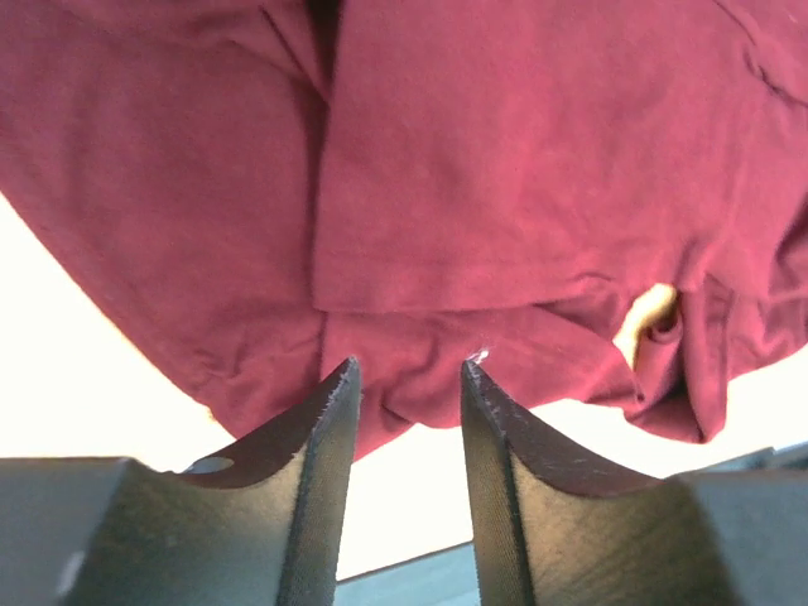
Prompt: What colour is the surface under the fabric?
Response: White or cream

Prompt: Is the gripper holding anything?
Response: No, its two jaws are open with nothing gripped between them.

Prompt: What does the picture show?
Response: A rumpled maroon cloth item lies on a pale surface, with two dark gripper jaws open in the foreground.

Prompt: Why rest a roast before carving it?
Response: Resting helps the meat keep more of its juices when it is cut.

Prompt: The maroon hem at column 429, row 287: still ahead of the fingertips after they advance 90 millimeters in the direction they face? (yes/no)
Response: No.

